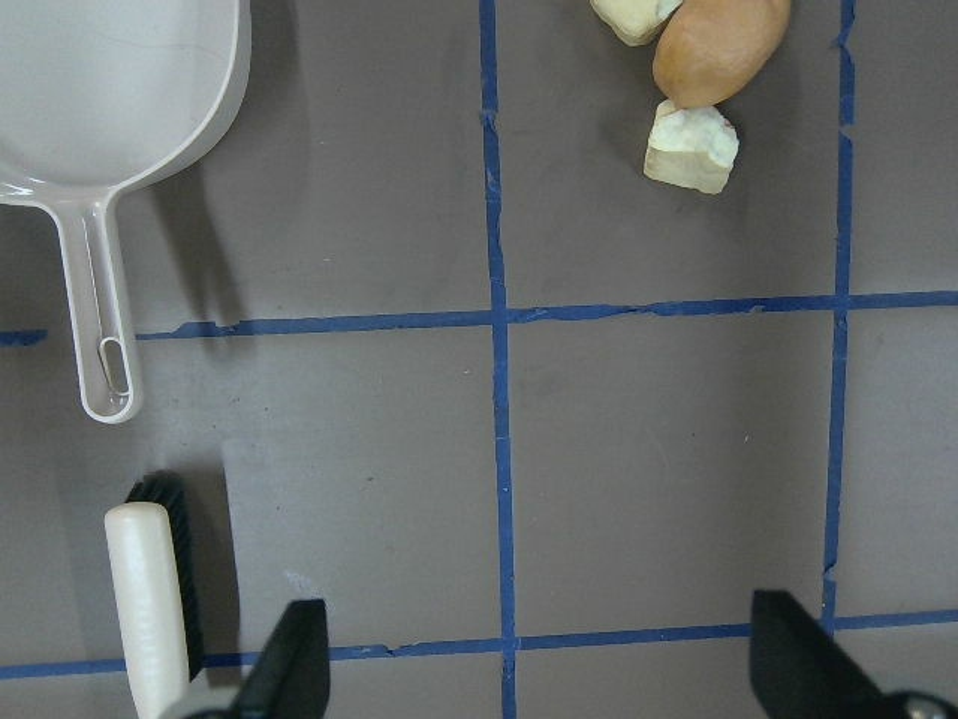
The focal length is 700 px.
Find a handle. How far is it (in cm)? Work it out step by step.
Location: (105, 340)
Opposite edges: (80, 201), (114, 422)
Span in the image = sqrt((114 - 80)^2 + (422 - 201)^2) = 224 px
Physical span: about 12.9 cm
Depth = focal length * physical span / span in the image = 700 * 12.9 / 224 = 40.3 cm
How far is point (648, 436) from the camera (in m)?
0.49
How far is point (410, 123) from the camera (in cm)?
45.2
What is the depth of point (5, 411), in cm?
46.9
